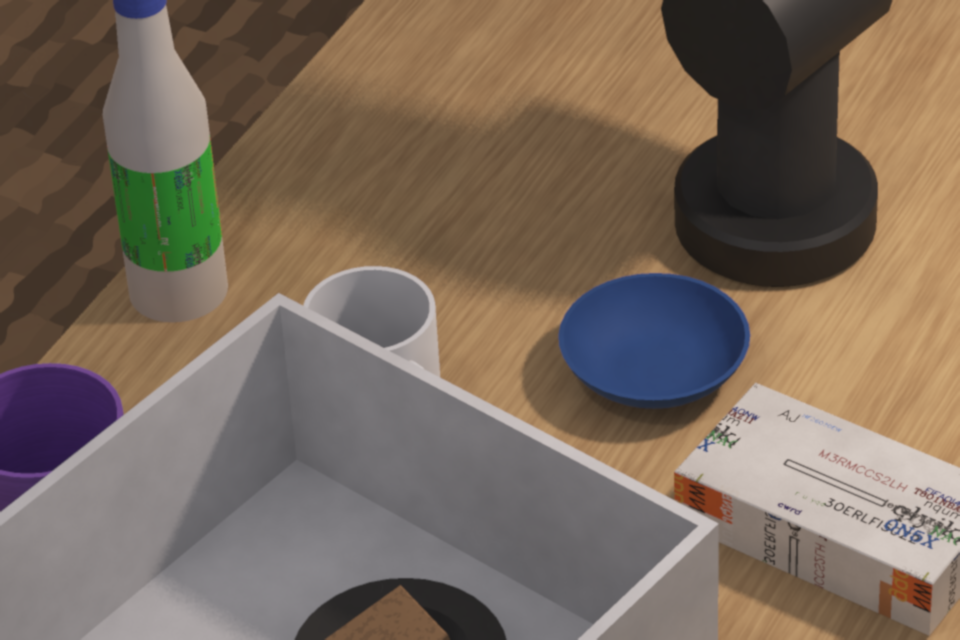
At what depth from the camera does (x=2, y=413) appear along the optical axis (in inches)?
73.66

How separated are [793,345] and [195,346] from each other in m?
0.354

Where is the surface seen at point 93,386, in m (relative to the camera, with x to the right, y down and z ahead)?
(-0.210, 0.036, 1.859)

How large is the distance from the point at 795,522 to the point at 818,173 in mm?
275

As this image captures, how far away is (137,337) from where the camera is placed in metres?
2.039

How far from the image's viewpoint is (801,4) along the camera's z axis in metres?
1.925

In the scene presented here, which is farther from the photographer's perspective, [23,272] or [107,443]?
[23,272]

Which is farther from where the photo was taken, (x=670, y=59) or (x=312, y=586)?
(x=670, y=59)

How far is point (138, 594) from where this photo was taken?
6.145ft

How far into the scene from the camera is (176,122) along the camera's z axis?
6.419 ft

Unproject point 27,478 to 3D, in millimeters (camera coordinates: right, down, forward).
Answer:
(-238, 83, 1796)

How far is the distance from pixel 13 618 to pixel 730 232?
1.663 ft

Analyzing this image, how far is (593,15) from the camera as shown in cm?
226.2

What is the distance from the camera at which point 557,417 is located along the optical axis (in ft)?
6.463

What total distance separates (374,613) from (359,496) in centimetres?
25.8

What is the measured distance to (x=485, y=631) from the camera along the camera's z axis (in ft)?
5.931

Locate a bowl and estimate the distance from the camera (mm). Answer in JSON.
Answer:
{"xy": [654, 339], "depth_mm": 2011}

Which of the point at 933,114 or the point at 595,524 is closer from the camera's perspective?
the point at 595,524
